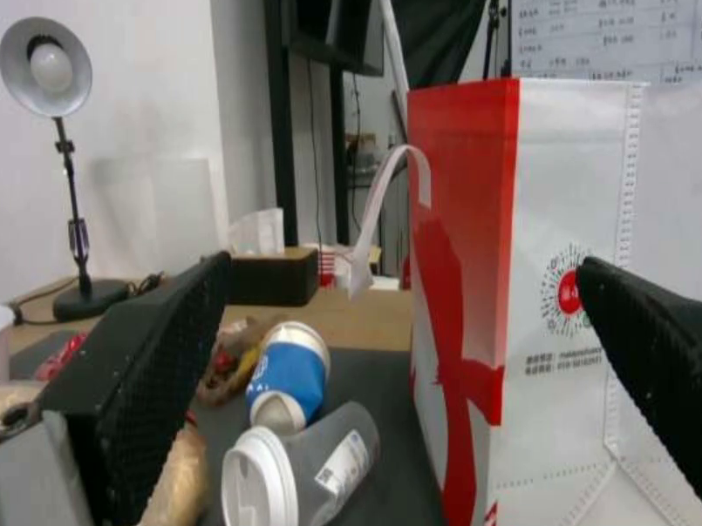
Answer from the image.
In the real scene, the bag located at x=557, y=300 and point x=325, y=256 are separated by 1.078m, point to point.
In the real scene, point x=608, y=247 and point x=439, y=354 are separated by 0.134m, point to point.
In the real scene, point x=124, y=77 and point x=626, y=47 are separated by 2.447m, point to point.
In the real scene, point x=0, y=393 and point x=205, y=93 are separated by 0.602m, point to point.
